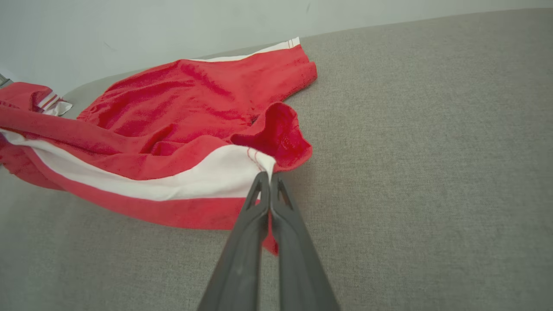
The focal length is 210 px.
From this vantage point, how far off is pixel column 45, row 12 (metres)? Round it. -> 0.53
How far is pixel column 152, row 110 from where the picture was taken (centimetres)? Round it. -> 26
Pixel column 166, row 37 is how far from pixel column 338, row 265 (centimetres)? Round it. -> 65
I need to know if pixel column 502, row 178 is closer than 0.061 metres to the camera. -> No
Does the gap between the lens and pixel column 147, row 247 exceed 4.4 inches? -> Yes
